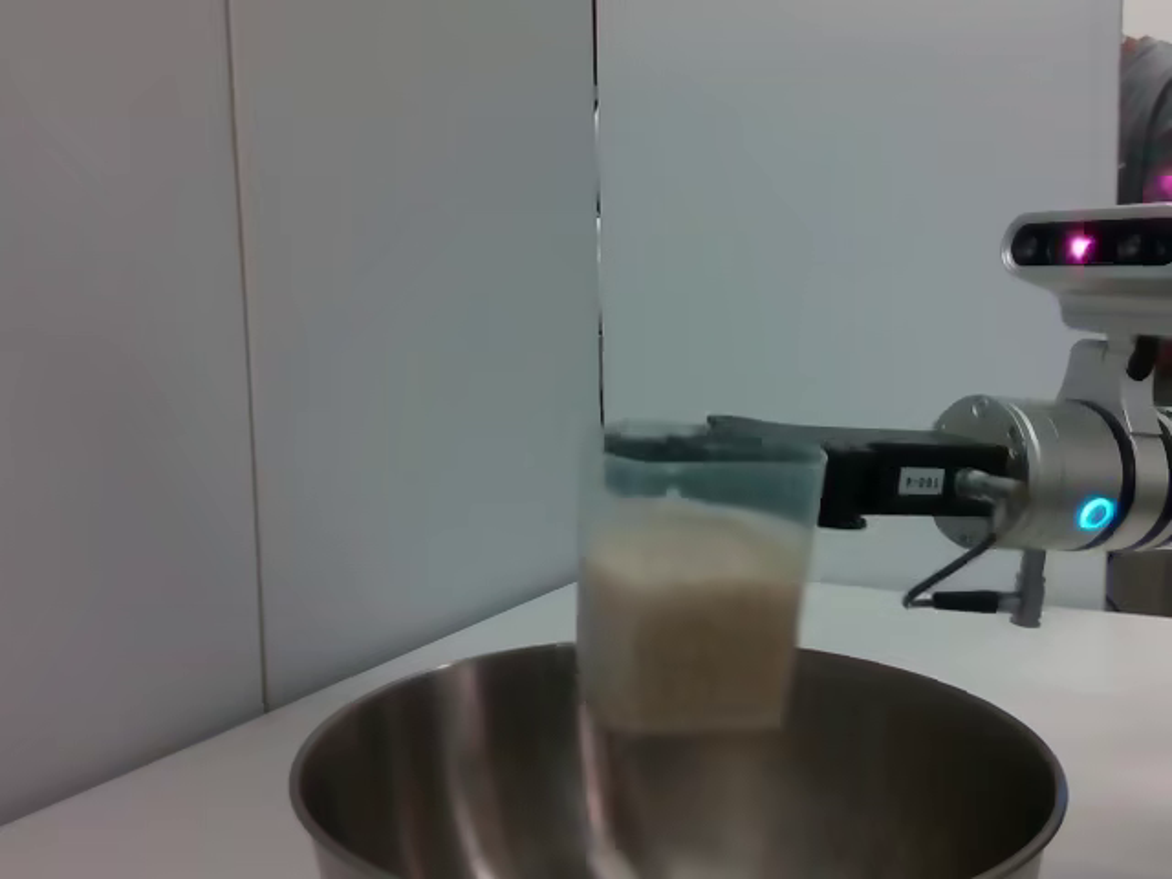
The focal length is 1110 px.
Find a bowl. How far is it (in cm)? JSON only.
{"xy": [423, 771], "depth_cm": 37.6}
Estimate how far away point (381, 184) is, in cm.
71.3
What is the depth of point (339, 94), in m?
0.677
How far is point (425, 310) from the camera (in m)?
0.757
